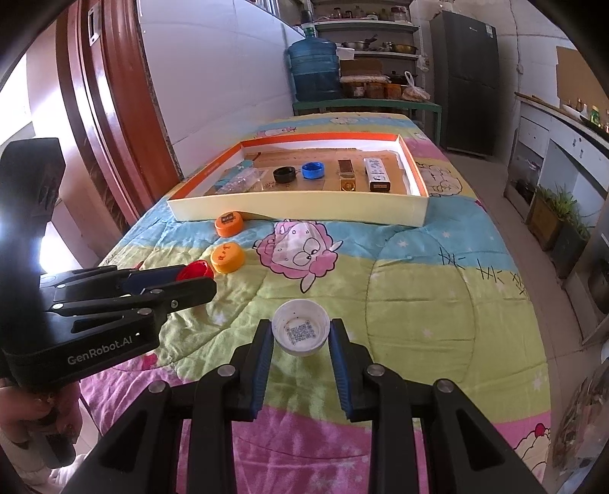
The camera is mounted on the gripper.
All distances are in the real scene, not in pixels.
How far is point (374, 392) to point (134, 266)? 27.6cm
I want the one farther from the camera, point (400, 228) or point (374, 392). point (400, 228)
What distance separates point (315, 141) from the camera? 37.7cm
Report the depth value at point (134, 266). 22.6cm
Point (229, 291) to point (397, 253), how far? 14.1cm
